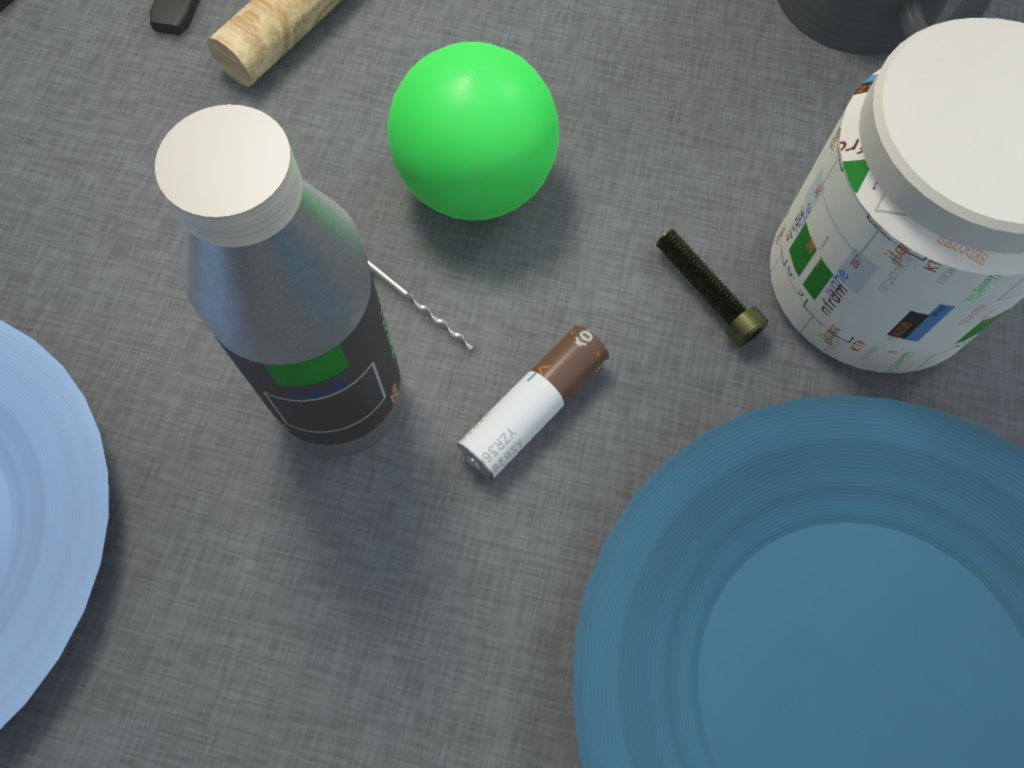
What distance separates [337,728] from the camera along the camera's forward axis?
29.1 cm

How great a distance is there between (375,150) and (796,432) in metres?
0.210

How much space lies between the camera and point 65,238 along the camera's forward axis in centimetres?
35.9

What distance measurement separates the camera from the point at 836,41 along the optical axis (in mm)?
394

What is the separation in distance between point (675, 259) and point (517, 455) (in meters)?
0.102

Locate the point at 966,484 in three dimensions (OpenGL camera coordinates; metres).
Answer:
(0.163, -0.036, -0.311)

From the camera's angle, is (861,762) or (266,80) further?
(266,80)

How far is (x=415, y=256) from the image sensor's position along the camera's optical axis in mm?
357

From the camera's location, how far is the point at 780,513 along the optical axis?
0.312 metres

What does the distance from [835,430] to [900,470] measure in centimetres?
2.7

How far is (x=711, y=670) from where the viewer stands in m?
0.296

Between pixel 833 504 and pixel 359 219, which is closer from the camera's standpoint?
pixel 833 504

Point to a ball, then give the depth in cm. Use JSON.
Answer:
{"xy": [473, 131], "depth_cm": 30.7}

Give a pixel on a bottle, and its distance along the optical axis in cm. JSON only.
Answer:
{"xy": [281, 280], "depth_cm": 21.5}

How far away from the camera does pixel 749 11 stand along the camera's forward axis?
40.6 centimetres

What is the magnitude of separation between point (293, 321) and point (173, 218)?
0.560ft

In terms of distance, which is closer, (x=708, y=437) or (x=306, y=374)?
(x=306, y=374)

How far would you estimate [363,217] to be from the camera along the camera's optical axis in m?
0.364

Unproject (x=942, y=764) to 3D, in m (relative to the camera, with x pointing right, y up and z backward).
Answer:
(0.142, -0.125, -0.285)
